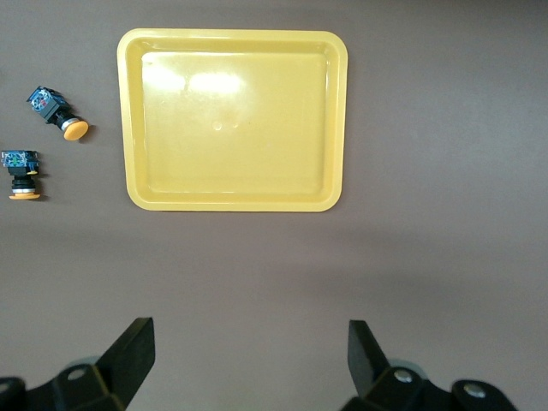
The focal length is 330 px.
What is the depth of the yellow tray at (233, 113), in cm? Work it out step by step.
Physical span ≈ 33.1 cm
Edge pixels: (123, 119), (343, 121)
Span in the image = √((343 − 123)² + (121 − 119)²) = 220 px
Distance from the camera = focal length × physical span / span in the image = 330 × 33.1 / 220 = 49.6 cm
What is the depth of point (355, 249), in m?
0.559
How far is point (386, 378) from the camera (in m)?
0.105
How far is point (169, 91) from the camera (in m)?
0.505
